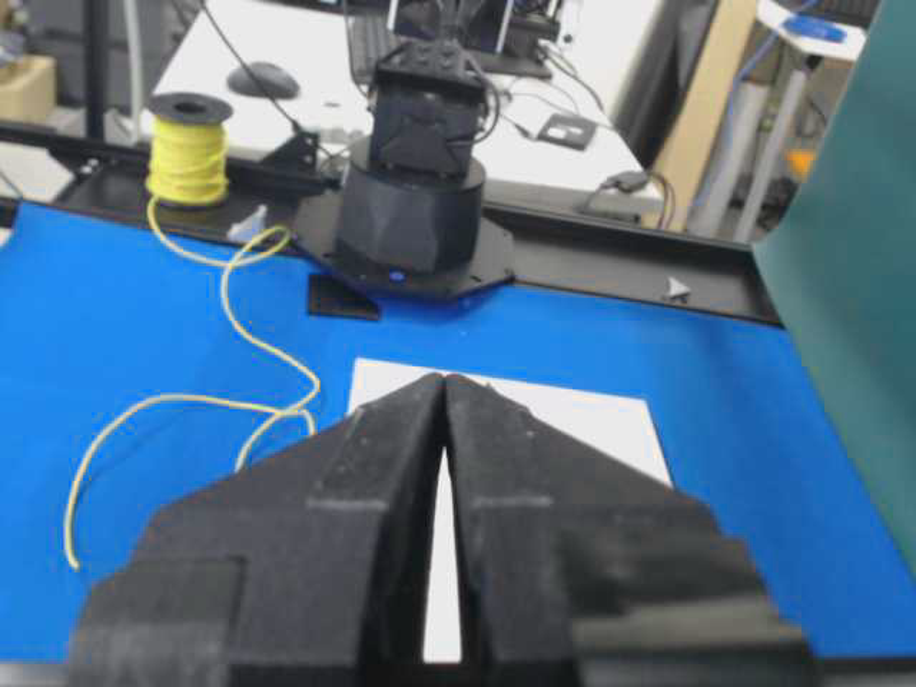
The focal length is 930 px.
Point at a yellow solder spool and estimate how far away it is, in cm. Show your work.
Pixel: (189, 146)
Edges: (186, 206), (190, 92)
Span in pixels = √((190 − 186)² + (206 − 92)²) = 114 px
True span ≈ 10.0 cm
Distance = focal length × true span ÷ span in pixels = 930 × 10.0 ÷ 114 = 81.6 cm
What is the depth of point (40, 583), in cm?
44.5
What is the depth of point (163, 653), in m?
0.07
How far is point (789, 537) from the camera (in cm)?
56.7
